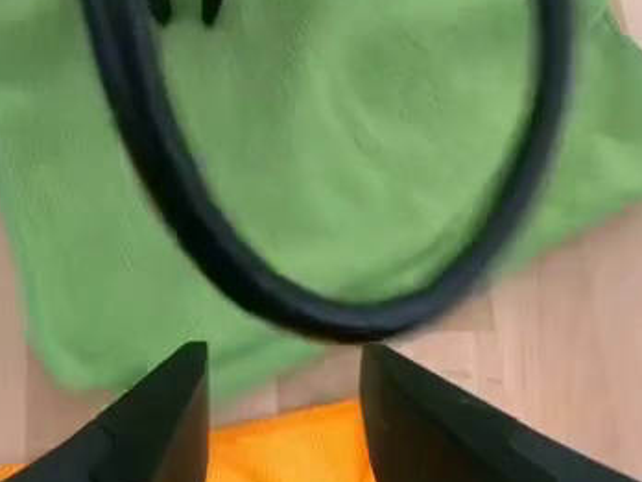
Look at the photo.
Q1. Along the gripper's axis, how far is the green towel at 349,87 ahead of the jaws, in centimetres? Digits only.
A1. 16.7

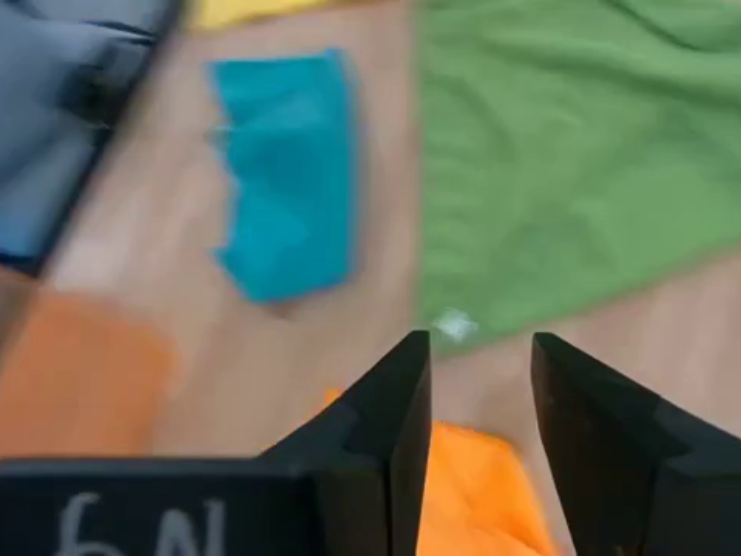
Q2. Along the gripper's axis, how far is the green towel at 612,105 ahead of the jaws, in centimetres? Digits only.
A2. 33.9

